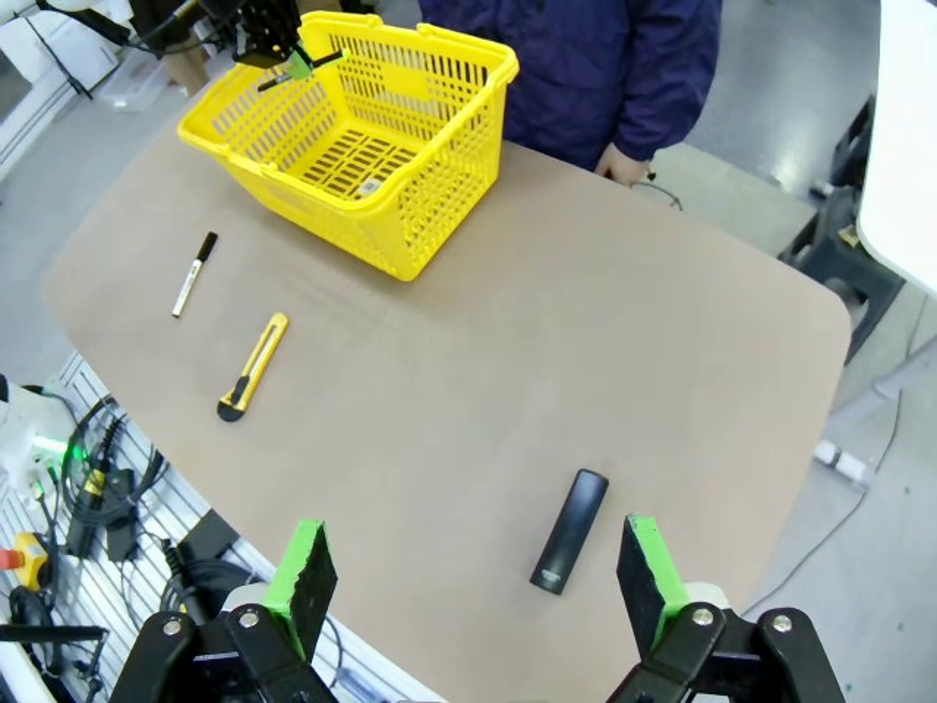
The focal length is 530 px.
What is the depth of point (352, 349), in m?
0.594
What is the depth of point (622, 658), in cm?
43.0
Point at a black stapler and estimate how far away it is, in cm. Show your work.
Position in the image: (570, 529)
Edges: (544, 589), (595, 473)
Size in pixels = √((595 - 544)² + (589 - 473)²) = 127 px
Physical size ≈ 11.1 cm
Depth = focal length · physical size / size in pixels = 530 · 11.1 / 127 = 46.3 cm
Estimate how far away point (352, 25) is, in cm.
56.6
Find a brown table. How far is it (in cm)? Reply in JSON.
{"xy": [482, 366], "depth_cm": 56.3}
